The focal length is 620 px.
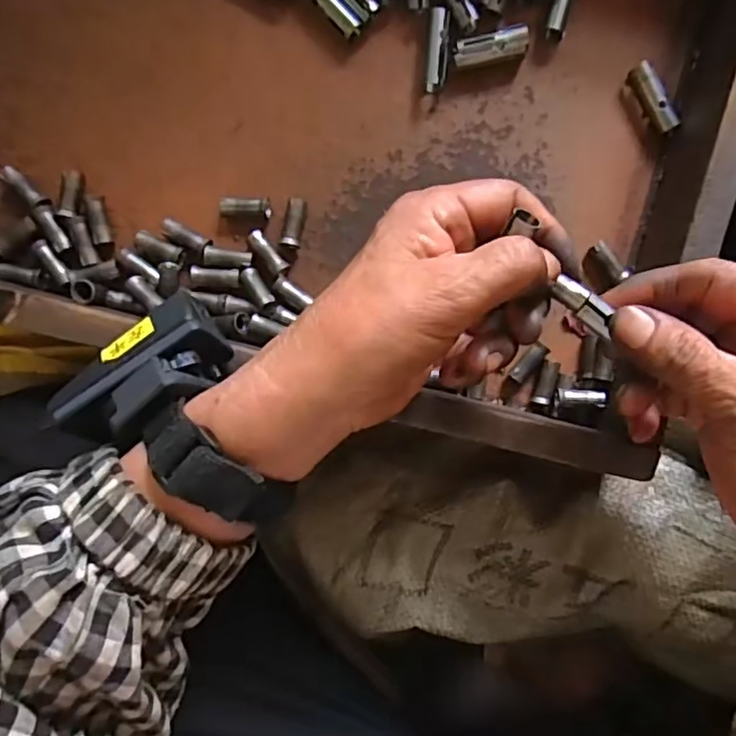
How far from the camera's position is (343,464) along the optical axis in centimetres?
34.6

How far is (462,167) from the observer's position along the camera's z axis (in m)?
0.330

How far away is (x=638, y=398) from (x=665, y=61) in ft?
0.654

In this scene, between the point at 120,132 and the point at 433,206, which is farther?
the point at 120,132

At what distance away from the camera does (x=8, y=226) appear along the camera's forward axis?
337mm

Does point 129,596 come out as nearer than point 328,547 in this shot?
Yes

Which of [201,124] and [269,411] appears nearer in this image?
[269,411]

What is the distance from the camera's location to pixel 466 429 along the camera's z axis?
28.3cm

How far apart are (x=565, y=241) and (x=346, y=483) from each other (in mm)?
176

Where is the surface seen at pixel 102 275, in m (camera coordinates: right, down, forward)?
(-0.135, -0.046, 0.334)

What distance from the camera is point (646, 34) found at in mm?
325

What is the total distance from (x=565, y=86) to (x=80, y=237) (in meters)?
0.264

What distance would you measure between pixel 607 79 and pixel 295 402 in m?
0.247

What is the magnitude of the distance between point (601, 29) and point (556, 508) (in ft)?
0.846

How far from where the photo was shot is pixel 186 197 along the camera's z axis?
33.7cm

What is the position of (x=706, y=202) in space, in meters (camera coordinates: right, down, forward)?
(0.154, -0.074, 0.272)

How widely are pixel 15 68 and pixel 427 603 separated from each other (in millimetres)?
358

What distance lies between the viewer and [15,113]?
0.343 m

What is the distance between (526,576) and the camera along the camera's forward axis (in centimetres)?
33.6

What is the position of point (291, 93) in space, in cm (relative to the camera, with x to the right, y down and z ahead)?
(-3.8, -14.2, 33.4)

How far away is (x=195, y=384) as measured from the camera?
251mm
